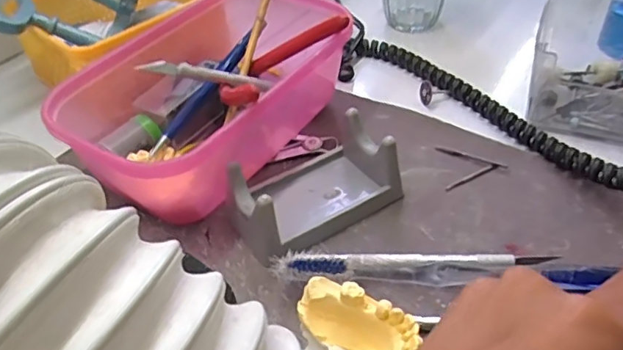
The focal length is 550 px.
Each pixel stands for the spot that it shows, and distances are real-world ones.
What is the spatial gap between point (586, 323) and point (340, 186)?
0.198 metres

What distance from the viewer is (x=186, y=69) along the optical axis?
1.093ft

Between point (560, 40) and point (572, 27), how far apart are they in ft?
0.039

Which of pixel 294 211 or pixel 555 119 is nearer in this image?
pixel 294 211

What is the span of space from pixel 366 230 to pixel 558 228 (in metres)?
0.108

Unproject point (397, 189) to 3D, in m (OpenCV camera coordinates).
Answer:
(0.052, 0.009, 0.330)

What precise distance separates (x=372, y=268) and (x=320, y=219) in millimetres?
47

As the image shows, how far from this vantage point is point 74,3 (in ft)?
1.565

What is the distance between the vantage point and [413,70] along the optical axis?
0.442 meters

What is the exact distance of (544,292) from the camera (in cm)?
16.5

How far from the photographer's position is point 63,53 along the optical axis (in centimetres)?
38.3

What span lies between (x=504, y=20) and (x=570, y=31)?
0.211 meters

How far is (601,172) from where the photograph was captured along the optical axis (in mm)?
325

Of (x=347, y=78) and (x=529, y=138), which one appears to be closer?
(x=529, y=138)

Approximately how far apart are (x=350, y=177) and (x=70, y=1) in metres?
0.306

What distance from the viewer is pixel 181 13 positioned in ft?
1.281

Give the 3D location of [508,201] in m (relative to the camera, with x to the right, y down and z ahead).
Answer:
(0.117, 0.016, 0.327)

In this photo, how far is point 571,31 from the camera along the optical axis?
0.409 meters

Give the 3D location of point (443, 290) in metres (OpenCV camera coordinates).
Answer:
(0.067, 0.059, 0.278)

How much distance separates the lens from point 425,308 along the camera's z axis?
0.901ft

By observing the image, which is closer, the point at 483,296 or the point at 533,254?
the point at 483,296

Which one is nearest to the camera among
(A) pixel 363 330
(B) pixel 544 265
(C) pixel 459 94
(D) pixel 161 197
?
(A) pixel 363 330

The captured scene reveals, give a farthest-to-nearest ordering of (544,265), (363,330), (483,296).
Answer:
(544,265)
(363,330)
(483,296)
